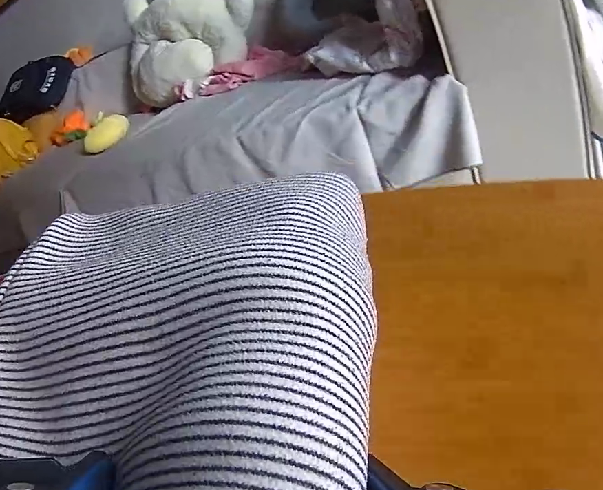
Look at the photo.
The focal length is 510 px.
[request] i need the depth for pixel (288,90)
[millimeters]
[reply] Depth: 1122 mm.
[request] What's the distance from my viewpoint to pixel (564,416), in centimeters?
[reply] Approximately 16.2 cm.
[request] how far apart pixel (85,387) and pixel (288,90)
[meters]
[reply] roughly 1.052 m
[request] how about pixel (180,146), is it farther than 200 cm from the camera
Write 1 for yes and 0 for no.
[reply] 0
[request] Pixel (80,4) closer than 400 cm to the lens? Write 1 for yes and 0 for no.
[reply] 1
